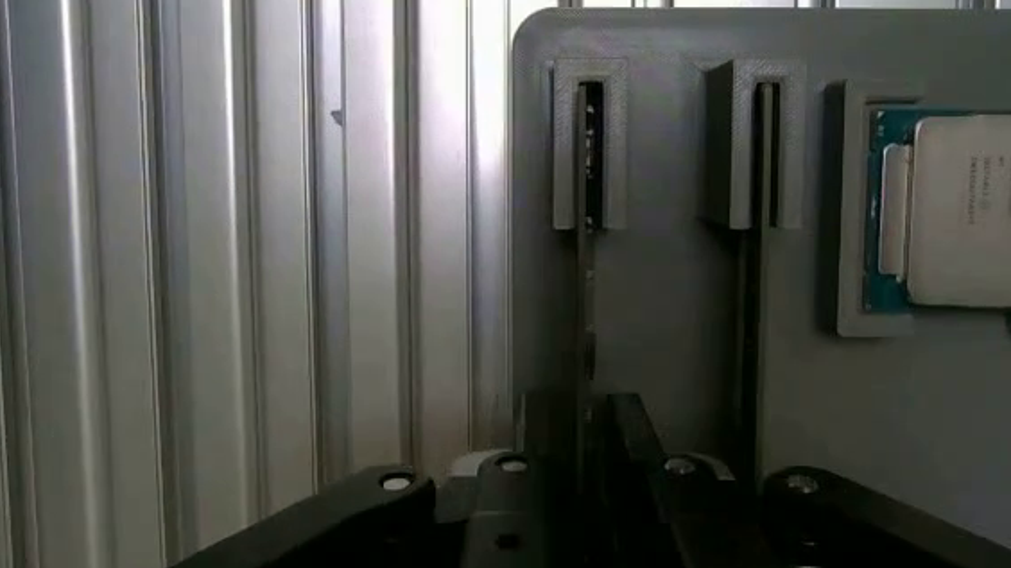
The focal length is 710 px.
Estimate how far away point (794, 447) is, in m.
0.171
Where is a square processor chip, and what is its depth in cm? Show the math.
Location: (983, 215)
Edge pixels: (981, 306), (986, 114)
Apparent size = √((986 - 981)² + (306 - 114)²) = 192 px
Physical size ≈ 4.2 cm
Distance from the camera = focal length × physical size / apparent size = 710 × 4.2 / 192 = 15.5 cm
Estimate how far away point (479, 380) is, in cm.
17.9
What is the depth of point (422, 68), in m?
0.174
